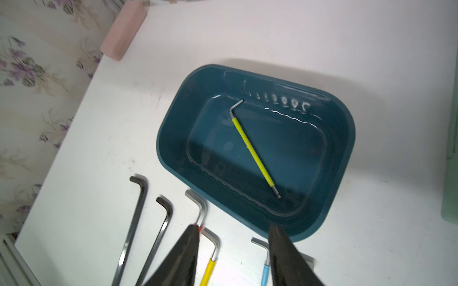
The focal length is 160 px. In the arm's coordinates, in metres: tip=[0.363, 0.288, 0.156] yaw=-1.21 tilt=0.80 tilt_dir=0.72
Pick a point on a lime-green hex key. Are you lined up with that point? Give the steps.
Lime-green hex key: at (252, 149)
Spot straight below the gripper: (265, 209)
Error right in the image ≈ -0.017 m
Error up in the image ≈ 0.082 m
Image right, in the arm's axes = (cos(yaw), sin(yaw)) = (cos(-1.21), sin(-1.21)) = (0.353, -0.936)
Image up, in the arm's axes = (-sin(yaw), cos(yaw)) = (0.936, 0.353)
Move = error right · image right + error up · image up = -0.017 · (0.353, -0.936) + 0.082 · (0.936, 0.353) = (0.071, 0.045) m
New position = tip + move = (0.363, 0.288) + (0.071, 0.045) = (0.434, 0.333) m
Distance to move = √(0.071² + 0.045²) = 0.084 m
Lined up (within 0.02 m)? 0.084 ≥ 0.02, so no
